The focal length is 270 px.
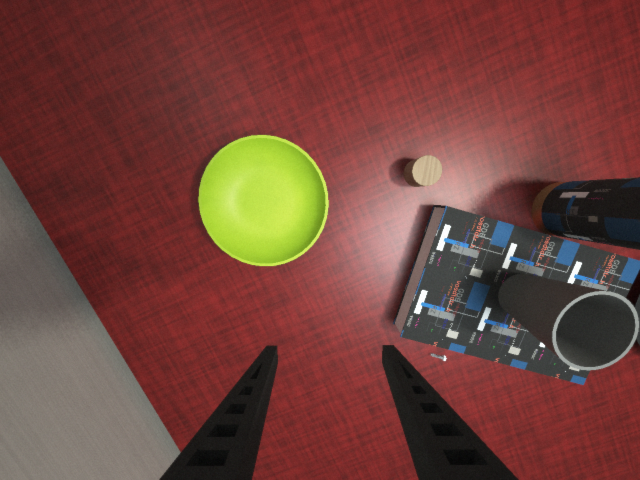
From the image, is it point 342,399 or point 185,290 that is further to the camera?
point 342,399

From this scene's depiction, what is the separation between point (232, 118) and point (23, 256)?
0.293m

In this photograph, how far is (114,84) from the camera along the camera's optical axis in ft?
1.015

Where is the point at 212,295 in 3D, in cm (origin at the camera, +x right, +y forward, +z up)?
(-14.1, 35.0, -7.3)

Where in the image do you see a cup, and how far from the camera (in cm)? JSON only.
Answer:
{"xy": [581, 328], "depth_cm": 26.3}

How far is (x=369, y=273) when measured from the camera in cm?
34.4

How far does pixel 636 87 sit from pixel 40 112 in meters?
0.693

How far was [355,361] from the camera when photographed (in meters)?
0.364

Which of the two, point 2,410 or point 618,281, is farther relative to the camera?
point 618,281

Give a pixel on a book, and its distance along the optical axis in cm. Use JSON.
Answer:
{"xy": [475, 277], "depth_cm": 30.9}

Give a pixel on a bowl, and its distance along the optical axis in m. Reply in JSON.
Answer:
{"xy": [263, 200], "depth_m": 0.326}

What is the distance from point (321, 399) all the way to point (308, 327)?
0.358 feet

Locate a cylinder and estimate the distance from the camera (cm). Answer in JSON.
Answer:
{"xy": [423, 171], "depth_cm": 29.2}

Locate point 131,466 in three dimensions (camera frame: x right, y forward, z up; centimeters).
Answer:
(-23.3, 33.0, -27.9)

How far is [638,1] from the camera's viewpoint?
293 mm

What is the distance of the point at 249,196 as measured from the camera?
0.325 meters

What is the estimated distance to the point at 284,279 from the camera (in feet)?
1.135

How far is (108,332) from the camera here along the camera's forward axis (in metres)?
0.359

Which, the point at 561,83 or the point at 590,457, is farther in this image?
the point at 590,457

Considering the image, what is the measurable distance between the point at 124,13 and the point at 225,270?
12.22 inches

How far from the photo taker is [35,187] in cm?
32.9
